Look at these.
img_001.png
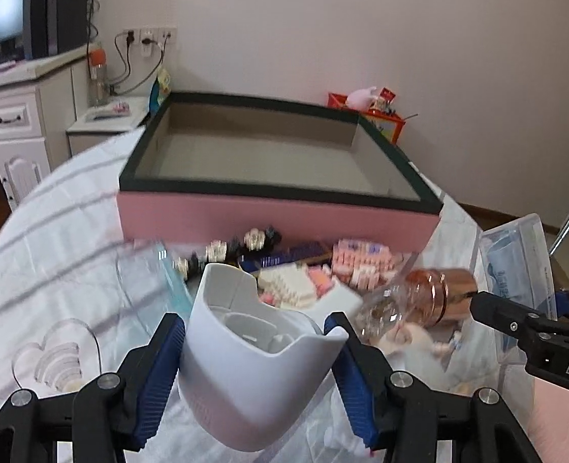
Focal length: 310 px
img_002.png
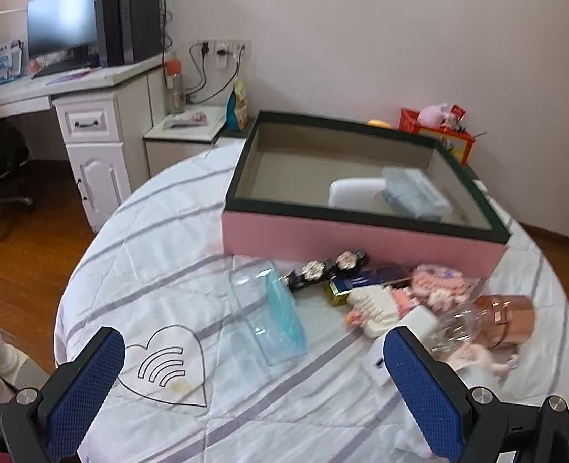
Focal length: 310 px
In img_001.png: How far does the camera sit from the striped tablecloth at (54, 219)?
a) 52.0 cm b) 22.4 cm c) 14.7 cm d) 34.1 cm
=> b
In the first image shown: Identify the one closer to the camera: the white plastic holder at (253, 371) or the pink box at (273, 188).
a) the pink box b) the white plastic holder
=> b
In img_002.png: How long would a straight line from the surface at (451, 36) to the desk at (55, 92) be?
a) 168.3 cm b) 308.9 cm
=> a
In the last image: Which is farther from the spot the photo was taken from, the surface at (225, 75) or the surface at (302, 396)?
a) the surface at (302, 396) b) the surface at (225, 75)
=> b
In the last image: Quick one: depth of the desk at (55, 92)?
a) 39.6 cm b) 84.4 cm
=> b
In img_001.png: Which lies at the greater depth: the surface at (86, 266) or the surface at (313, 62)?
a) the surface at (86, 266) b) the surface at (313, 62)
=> b
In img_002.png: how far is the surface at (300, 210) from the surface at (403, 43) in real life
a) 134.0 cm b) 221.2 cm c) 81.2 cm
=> a
